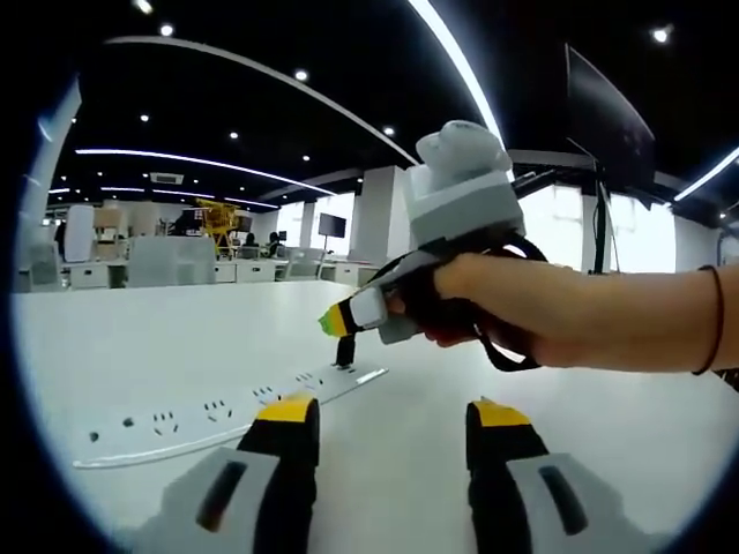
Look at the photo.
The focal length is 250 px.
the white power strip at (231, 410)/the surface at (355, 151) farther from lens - the surface at (355, 151)
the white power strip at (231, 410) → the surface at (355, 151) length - 4.53 metres
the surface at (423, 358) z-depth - 0.27 metres
